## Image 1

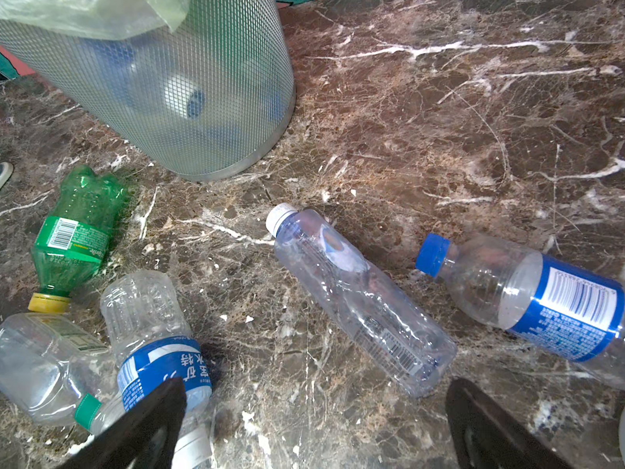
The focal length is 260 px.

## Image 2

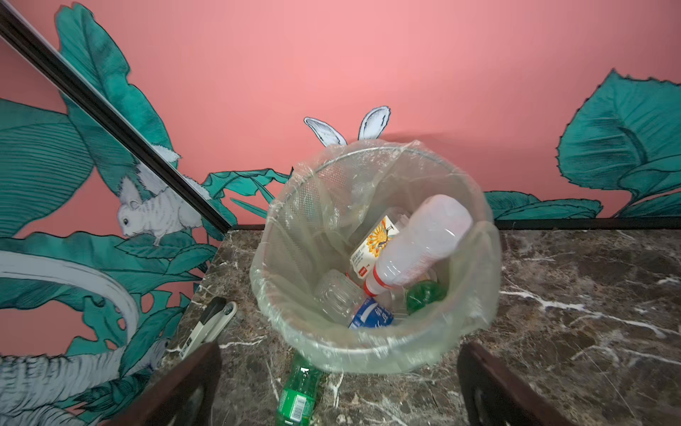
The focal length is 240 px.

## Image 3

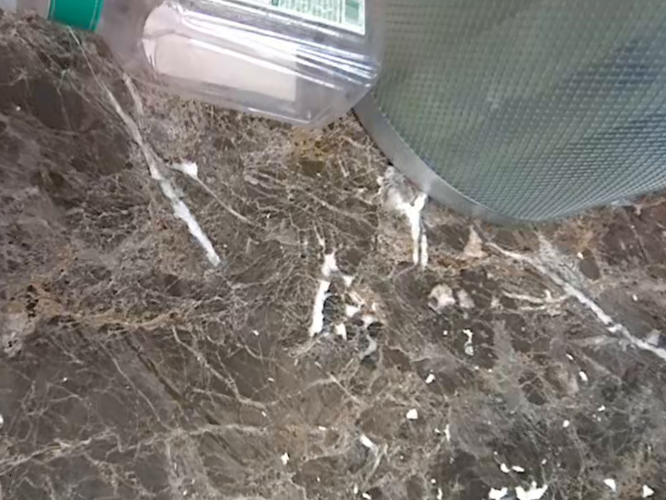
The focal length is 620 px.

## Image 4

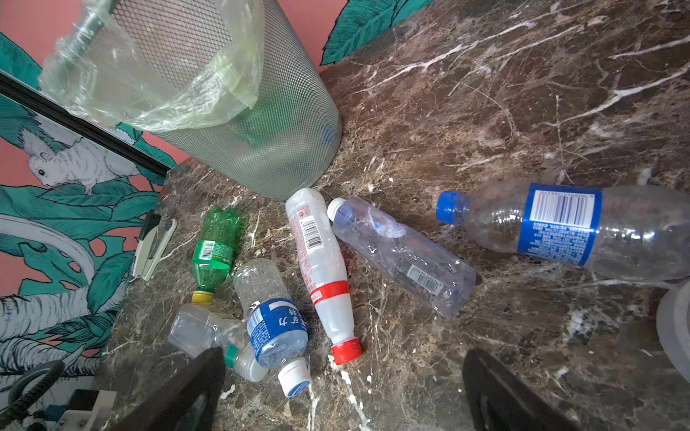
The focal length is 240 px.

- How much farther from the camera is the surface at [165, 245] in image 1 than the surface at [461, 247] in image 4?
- 6.3 centimeters
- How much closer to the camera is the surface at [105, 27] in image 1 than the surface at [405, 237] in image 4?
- 7.7 centimeters
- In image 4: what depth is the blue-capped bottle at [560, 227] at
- About 17.4 centimeters
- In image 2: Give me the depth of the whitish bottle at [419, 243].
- About 25.1 centimeters
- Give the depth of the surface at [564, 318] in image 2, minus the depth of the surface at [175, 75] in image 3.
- 14.6 centimeters
